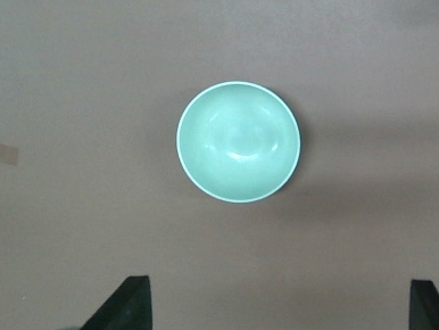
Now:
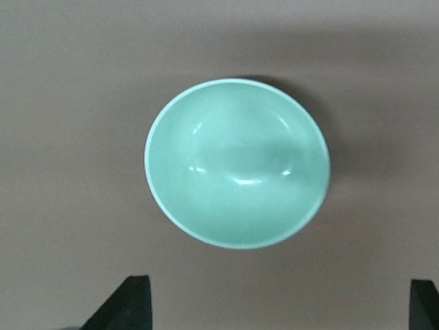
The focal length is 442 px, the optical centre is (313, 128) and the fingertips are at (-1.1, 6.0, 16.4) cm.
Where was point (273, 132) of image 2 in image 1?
[264, 122]
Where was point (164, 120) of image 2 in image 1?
[190, 111]
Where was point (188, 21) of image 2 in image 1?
[206, 49]
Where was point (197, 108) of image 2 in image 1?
[212, 104]
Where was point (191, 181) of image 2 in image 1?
[208, 157]
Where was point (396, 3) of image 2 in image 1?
[342, 34]
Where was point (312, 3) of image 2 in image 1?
[287, 36]
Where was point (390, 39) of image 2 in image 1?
[340, 56]
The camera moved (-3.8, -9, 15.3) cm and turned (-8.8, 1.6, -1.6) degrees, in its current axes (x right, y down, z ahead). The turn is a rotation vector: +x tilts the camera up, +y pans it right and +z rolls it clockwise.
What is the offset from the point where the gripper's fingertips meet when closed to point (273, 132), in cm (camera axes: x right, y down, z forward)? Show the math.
Match in image 1: (264, 122)
Lens distortion: small
Without the rotation = (264, 122) rotated by (8.8, -1.6, 1.6) degrees = (252, 52)
Parallax in y = 52 − 132 = -80 px
Pixels from centre = 52 − 128 = -76 px
Depth = (focal length × move down − pixels from centre × move ahead) ÷ parallax = (442 × (-9) − (-76) × 15.3) ÷ (-80) = (-3978 − (-1162.8)) ÷ (-80) = -2815.2 ÷ (-80) = 35.2 cm
Right of the camera = (x − centre x) × depth ÷ focal length = (273 − 313) × 35.2 ÷ 442 = -3.2 cm
Down from the camera = (y − centre y) × depth ÷ focal length = (132 − 128) × 35.2 ÷ 442 = 0.3 cm
From the fingertips = (right, down, depth) − fingertips = (-3.2, 0.3, 35.2) − (-1.1, 6.0, 16.4) = (-2.1, -5.7, 18.8) cm
Between the fingers? no
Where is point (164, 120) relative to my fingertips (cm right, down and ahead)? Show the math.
Match in image 1: (190, 111)
Lens distortion: small
Without the rotation = (190, 111) rotated by (8.8, -1.6, 1.6) degrees = (176, 38)
Parallax in y = 38 − 120 = -82 px
Pixels from centre = 38 − 128 = -90 px
Depth = (focal length × move down − pixels from centre × move ahead) ÷ parallax = (442 × (-9) − (-90) × 15.3) ÷ (-82) = (-3978 − (-1377)) ÷ (-82) = -2601 ÷ (-82) = 31.7 cm
Right of the camera = (x − centre x) × depth ÷ focal length = (164 − 313) × 31.7 ÷ 442 = -10.7 cm
Down from the camera = (y − centre y) × depth ÷ focal length = (120 − 128) × 31.7 ÷ 442 = -0.6 cm
From the fingertips = (right, down, depth) − fingertips = (-10.7, -0.6, 31.7) − (-1.1, 6.0, 16.4) = (-9.6, -6.6, 15.3) cm
Between the fingers? no
